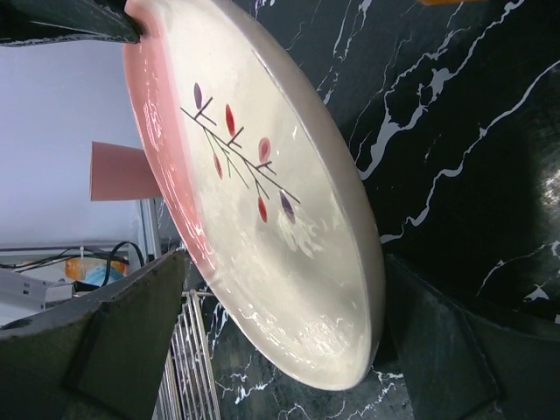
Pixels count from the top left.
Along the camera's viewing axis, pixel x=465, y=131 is 0.12 m out.
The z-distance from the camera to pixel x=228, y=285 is 0.23 m.
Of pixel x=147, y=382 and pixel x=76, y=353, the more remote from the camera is pixel x=147, y=382.
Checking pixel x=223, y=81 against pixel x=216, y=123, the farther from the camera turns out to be pixel x=216, y=123.
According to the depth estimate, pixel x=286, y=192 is 0.13 m from the camera.
